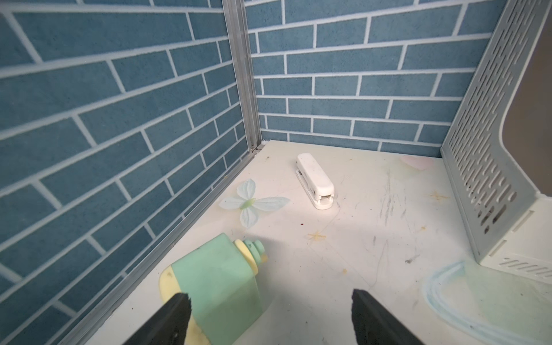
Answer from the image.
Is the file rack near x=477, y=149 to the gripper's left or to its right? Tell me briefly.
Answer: right
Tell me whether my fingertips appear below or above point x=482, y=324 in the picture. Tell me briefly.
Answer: The fingertips appear above point x=482, y=324 in the picture.
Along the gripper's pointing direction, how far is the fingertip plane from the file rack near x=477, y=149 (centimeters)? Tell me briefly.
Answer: 18.4 cm forward.
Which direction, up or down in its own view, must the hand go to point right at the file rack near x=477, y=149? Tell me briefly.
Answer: Shift up, then it points at the file rack near x=477, y=149.
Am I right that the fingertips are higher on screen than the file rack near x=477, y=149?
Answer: No.
